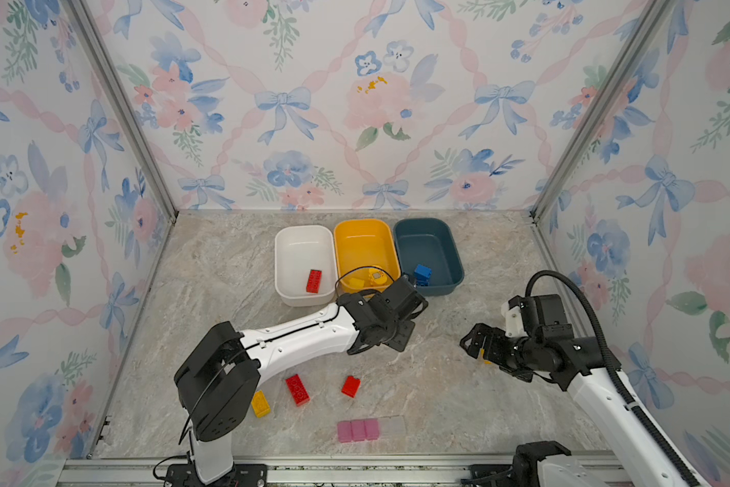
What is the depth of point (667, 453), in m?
0.440
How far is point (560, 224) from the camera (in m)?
1.191
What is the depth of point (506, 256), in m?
1.125
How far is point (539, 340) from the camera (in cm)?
64.2
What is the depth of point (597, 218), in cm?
100.7
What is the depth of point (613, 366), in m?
0.530
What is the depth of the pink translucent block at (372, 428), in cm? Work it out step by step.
Opposite edges: (337, 431), (406, 426)
Real span ≈ 14.8 cm
Span in pixels = √((406 - 337)² + (431 - 426)²) = 69 px
Focal length ≈ 380 px
Depth = focal length × real span / span in pixels = 380 × 14.8 / 69 = 81.5 cm
